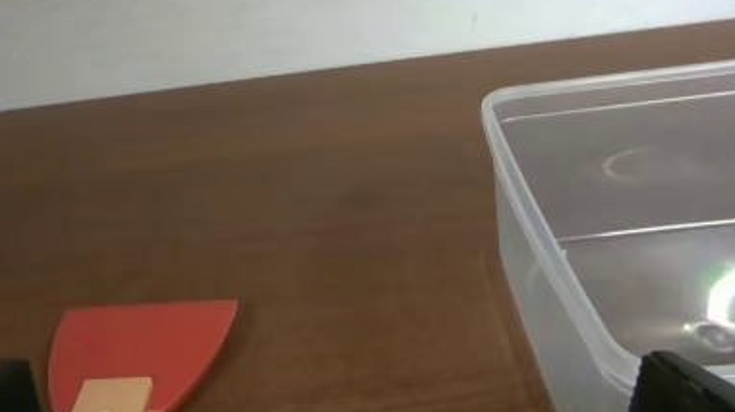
direction to move the scraper to reach the container at pixel x=728, y=192, left or right: right
the on-screen vertical direction for getting the scraper to the container at pixel x=728, y=192 is up
